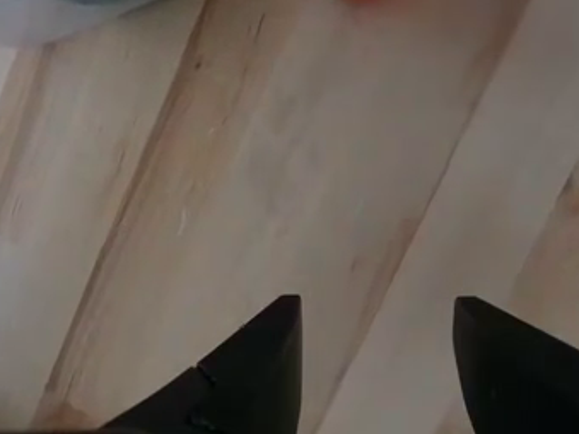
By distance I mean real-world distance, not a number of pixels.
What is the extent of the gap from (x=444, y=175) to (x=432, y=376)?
90mm

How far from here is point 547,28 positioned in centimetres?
22.5

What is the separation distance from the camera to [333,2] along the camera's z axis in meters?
0.255

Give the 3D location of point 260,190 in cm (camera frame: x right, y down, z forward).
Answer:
(-1.3, -1.2, 26.5)

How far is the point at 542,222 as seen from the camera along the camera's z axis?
22.6cm

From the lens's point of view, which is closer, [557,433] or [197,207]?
[557,433]

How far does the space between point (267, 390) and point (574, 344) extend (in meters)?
0.199

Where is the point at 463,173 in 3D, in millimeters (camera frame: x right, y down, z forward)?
(76, -19, 236)

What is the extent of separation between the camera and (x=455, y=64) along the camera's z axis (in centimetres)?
23.7

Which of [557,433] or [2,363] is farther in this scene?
[2,363]

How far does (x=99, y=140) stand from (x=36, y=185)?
0.148ft

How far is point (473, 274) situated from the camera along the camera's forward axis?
23.5cm

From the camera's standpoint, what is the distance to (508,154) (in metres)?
0.230

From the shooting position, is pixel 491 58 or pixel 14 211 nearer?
pixel 491 58

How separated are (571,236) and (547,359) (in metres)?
0.170

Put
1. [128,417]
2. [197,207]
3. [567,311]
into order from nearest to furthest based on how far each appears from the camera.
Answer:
[128,417] → [567,311] → [197,207]

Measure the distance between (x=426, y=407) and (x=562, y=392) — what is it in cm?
19.0

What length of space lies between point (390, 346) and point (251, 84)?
13.8 centimetres

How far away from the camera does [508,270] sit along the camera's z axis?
231mm

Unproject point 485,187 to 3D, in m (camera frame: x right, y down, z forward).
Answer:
(0.085, -0.013, 0.233)

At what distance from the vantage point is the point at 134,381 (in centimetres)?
28.6

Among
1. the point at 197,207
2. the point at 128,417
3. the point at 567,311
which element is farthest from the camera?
the point at 197,207

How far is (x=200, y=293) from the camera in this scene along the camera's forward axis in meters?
0.275
